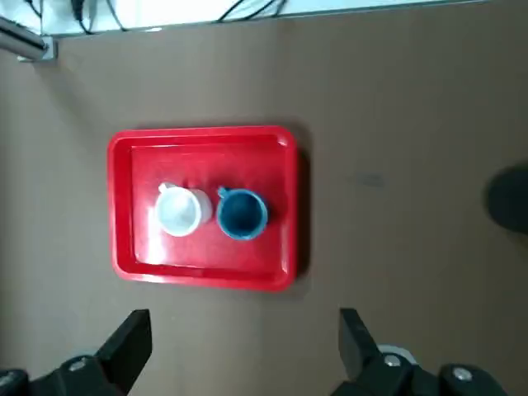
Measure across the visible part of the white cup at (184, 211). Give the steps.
Actual span ≈ 9.0 cm
Edge pixels: (155, 206), (210, 217)
Apparent span = sqrt((210 - 155)^2 + (217 - 206)^2) = 56 px
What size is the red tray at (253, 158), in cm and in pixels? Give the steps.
Actual span ≈ 26.2 cm
Edge pixels: (202, 128), (202, 285)
Apparent span = 285 - 128 = 157 px
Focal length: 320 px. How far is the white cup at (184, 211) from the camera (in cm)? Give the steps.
Distance = focal length * actual span / apparent span = 320 * 9.0 / 56 = 51.4 cm
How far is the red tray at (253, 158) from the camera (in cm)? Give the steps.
Distance = focal length * actual span / apparent span = 320 * 26.2 / 157 = 53.4 cm
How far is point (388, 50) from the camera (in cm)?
48.2
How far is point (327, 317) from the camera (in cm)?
53.0
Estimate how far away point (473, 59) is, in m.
0.459
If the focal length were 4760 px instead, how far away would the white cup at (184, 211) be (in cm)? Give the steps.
Distance = focal length * actual span / apparent span = 4760 * 9.0 / 56 = 765.0 cm
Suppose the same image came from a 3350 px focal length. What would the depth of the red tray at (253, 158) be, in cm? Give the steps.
Distance = focal length * actual span / apparent span = 3350 * 26.2 / 157 = 559.0 cm
